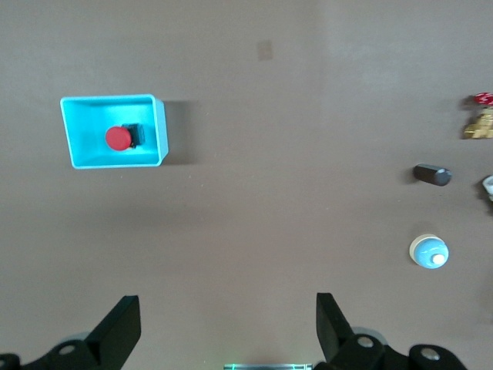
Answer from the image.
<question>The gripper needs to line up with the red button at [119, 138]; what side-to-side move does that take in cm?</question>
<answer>Left: 18.6 cm</answer>
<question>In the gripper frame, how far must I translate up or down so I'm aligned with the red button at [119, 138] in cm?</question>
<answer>Up: 11.2 cm</answer>
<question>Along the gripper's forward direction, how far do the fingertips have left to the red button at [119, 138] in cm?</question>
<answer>About 29.5 cm</answer>
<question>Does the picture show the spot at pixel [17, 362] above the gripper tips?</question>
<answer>No</answer>
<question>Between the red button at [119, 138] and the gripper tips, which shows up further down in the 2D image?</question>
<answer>The gripper tips</answer>
